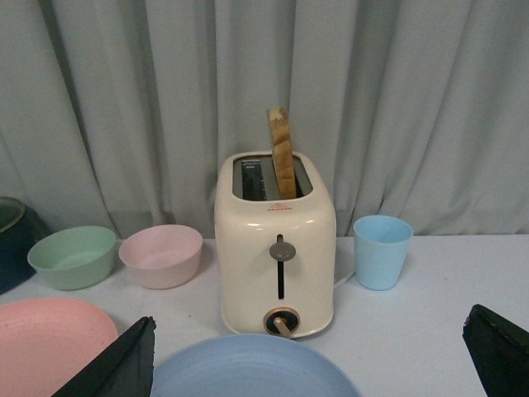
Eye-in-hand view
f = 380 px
Which edge should a side-to-side scan start from, left or right, if the toaster is meant to come after the blue cup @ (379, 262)?
[a] left [b] right
Answer: [b] right
Which direction should the blue cup be nudged, right or left, to bring it sideways toward the toaster in the picture?
[a] left [b] right
Answer: [a] left
